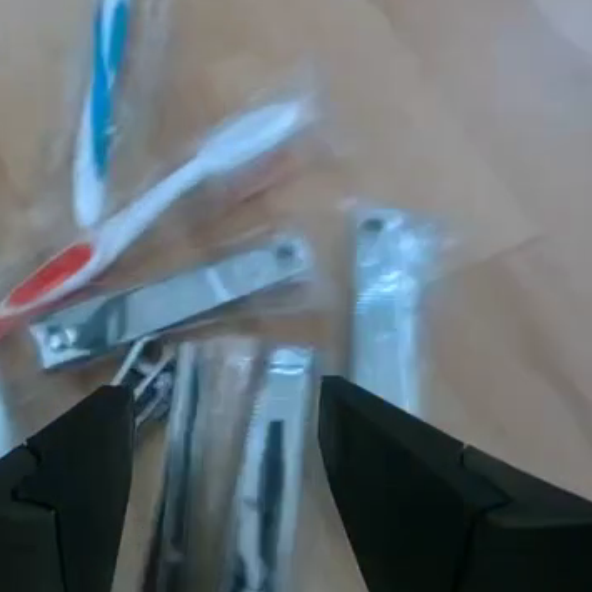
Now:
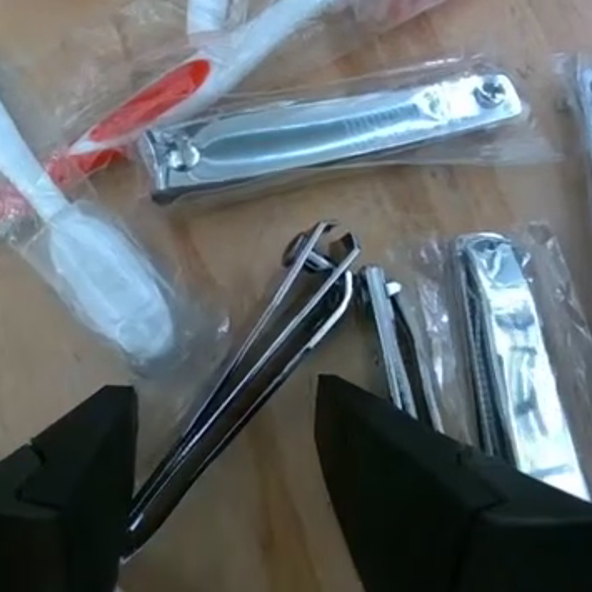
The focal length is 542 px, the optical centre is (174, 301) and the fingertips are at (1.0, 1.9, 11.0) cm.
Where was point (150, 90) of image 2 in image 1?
[48, 268]
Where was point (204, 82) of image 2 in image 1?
[86, 263]
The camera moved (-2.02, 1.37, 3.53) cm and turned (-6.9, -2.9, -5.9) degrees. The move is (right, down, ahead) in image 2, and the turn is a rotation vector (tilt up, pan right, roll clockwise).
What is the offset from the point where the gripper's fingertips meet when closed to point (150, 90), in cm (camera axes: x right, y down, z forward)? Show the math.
Match in image 1: (48, 268)
Lens distortion: small
Corrected for the turn = (48, 268) rotated by (6.9, 2.9, 5.9) degrees = (82, 191)
Parallax in y = 191 − 90 = 101 px
Pixels from centre = 191 − 301 = -110 px
Depth = (focal length × move down − pixels from centre × move ahead) / parallax = (542 × 1.37 − (-110) × 3.53) / 101 = (742.54 − (-388.3)) / 101 = 1130.84 / 101 = 11.2 cm
Right of the camera = (x − centre x) × depth / focal length = (150 − 174) × 11.2 / 542 = -0.5 cm
Down from the camera = (y − centre y) × depth / focal length = (90 − 301) × 11.2 / 542 = -4.4 cm
Offset = (right, down, depth) − fingertips = (-0.5, -4.4, 11.2) − (1.0, 1.9, 11.0) = (-1.5, -6.3, 0.2) cm
Is that point where the fingertips would close? no
